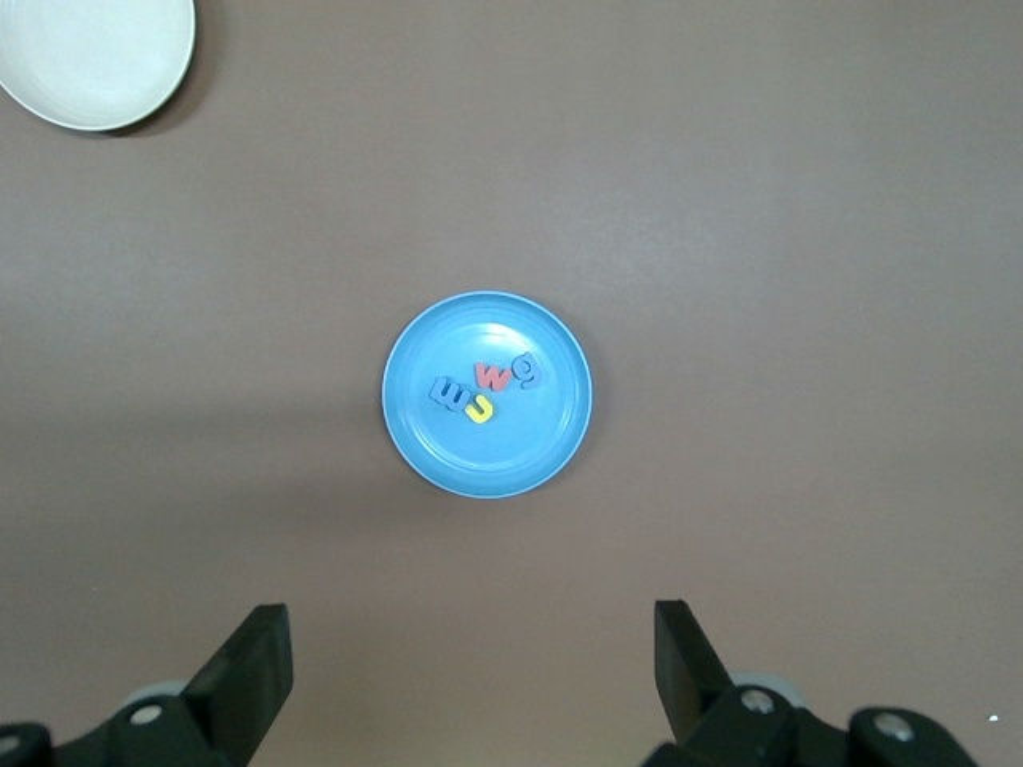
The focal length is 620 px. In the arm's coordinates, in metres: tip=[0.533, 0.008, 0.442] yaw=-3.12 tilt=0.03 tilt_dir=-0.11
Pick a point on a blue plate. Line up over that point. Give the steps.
Blue plate: at (488, 387)
Spot straight below the gripper: (514, 397)
Gap right in the image ≈ -0.026 m
Gap up in the image ≈ 0.010 m
Image right, in the arm's axes = (cos(yaw), sin(yaw)) = (cos(-3.12), sin(-3.12)) = (-1.000, -0.022)
Image up, in the arm's axes = (-sin(yaw), cos(yaw)) = (0.022, -1.000)
Move = gap right * image right + gap up * image up = -0.026 * (-1.000, -0.022) + 0.010 * (0.022, -1.000) = (0.026, -0.009) m
Target = tip + move = (0.533, 0.008) + (0.026, -0.009) = (0.559, -0.001) m
Length of the move = sqrt(0.026^2 + (-0.009)^2) = 0.028 m
Lined up before moving (within 0.02 m)? 0.028 >= 0.02, so no
